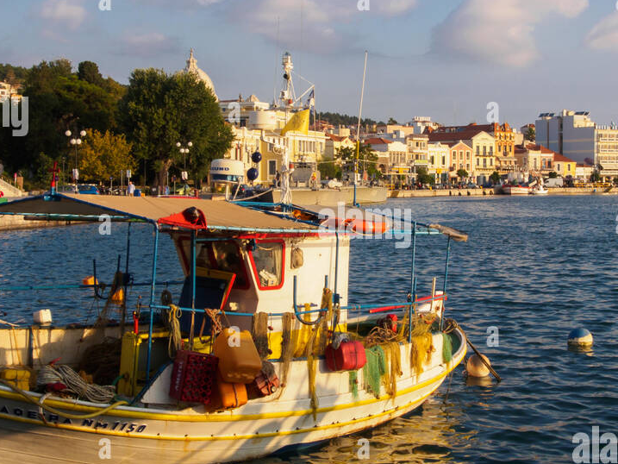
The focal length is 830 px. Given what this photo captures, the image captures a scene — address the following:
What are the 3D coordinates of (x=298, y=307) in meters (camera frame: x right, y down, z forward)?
(-0.17, 1.32, 14.45)

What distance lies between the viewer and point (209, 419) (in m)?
12.4

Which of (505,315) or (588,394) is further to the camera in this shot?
(505,315)

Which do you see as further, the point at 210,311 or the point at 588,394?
the point at 588,394

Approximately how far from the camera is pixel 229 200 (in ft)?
53.5

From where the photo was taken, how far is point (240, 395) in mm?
12507

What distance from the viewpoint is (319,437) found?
13.9m

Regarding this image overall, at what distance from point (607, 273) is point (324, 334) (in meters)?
27.8

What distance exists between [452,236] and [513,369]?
4803 mm

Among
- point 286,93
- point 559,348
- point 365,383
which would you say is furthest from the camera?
point 286,93

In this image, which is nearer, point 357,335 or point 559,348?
point 357,335

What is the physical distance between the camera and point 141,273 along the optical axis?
138 feet

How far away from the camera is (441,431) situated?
15.4 m

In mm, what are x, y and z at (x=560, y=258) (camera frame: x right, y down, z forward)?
(14115, 1469, 45598)

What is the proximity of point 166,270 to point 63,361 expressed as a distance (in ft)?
92.4

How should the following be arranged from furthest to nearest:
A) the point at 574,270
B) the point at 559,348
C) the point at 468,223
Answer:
the point at 468,223
the point at 574,270
the point at 559,348

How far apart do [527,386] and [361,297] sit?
10.1 meters

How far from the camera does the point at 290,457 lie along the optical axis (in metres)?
13.6

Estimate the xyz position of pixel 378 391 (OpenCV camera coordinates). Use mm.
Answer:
(1244, 2828, 14573)

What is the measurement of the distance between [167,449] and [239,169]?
6.82m

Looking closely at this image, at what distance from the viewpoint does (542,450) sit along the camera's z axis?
14166 millimetres

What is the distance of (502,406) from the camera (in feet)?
55.5

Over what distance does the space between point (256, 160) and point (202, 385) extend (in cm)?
565
